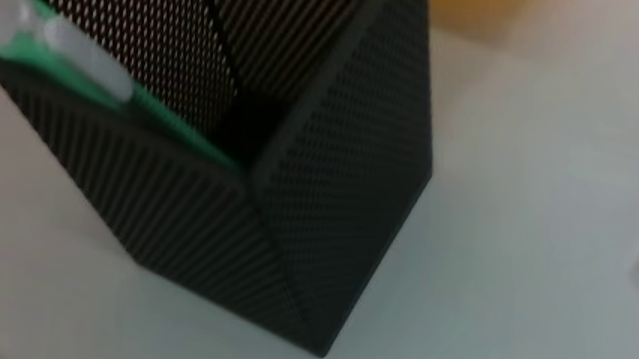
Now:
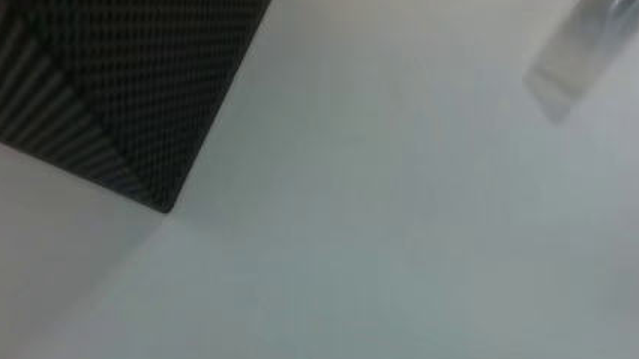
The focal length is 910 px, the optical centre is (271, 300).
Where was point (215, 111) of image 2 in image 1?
[366, 281]
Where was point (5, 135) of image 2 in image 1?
[201, 288]
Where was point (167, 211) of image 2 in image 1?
[322, 356]
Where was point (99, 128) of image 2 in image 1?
[285, 284]
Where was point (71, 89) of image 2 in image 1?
[272, 254]
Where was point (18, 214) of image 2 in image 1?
[202, 350]
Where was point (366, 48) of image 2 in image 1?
[494, 241]
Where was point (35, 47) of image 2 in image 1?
[255, 223]
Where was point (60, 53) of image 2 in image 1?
[271, 228]
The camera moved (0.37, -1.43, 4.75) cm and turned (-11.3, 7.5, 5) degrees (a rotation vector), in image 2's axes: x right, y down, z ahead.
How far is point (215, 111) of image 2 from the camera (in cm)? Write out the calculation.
Same point in image 1: (366, 281)
Lens distortion: small
Corrected for the turn = (366, 281) rotated by (11.3, -7.5, -5) degrees = (237, 96)
Disparity in x = 237 − 215 = 22 px
Pixels from centre = 237 − 271 = -34 px
Depth = (focal length × move right − pixels from centre × move ahead) ÷ disparity = (910 × 0.37 − (-34) × 4.75) ÷ 22 = (336.7 − (-161.5)) ÷ 22 = 498.2 ÷ 22 = 22.6 cm
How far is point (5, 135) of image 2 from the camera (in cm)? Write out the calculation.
Same point in image 1: (201, 288)
Lens distortion: small
Corrected for the turn = (201, 288) rotated by (11.3, -7.5, -5) degrees = (67, 115)
Disparity in x = 67 − 5 = 62 px
Pixels from centre = 67 − 271 = -204 px
Depth = (focal length × move right − pixels from centre × move ahead) ÷ disparity = (910 × 0.37 − (-204) × 4.75) ÷ 62 = (336.7 − (-969)) ÷ 62 = 1305.7 ÷ 62 = 21.1 cm
